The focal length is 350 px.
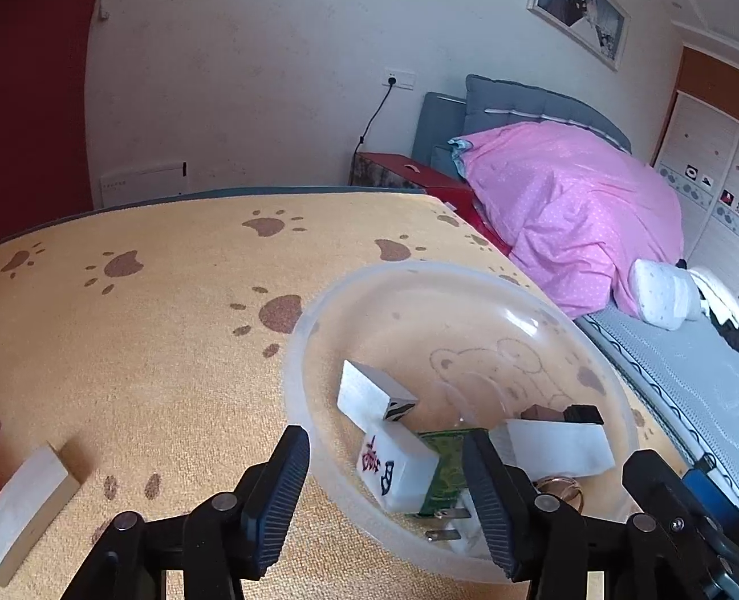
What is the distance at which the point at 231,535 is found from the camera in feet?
0.201

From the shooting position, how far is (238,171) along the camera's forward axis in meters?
1.412

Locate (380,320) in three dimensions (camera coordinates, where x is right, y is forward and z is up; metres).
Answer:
(0.008, 0.255, -0.015)

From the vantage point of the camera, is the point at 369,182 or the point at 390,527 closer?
the point at 390,527

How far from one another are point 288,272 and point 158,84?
1387mm

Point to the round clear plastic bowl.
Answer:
[326, 321]

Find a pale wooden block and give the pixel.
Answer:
[24,512]

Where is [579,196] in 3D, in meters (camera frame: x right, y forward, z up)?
(0.679, 0.977, 0.361)

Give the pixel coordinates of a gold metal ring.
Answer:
(563, 489)

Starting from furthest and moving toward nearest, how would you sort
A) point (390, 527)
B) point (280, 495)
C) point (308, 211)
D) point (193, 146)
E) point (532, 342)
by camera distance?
point (193, 146), point (308, 211), point (532, 342), point (390, 527), point (280, 495)

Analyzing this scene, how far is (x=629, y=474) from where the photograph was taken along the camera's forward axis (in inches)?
3.71

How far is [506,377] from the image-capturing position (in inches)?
9.12

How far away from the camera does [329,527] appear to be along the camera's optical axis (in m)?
0.134

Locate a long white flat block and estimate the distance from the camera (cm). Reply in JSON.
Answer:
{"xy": [554, 447], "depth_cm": 15.0}

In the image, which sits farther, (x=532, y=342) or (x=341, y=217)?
(x=341, y=217)

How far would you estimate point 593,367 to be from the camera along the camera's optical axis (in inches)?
8.54

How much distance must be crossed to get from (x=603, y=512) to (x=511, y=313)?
6.89 inches

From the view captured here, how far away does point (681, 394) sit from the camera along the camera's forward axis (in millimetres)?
736

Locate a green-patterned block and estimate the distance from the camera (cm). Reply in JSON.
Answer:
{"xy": [443, 469], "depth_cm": 14.7}

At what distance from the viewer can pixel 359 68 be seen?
1340 millimetres

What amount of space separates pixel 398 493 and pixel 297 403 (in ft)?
0.194

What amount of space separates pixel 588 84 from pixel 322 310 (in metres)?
2.688
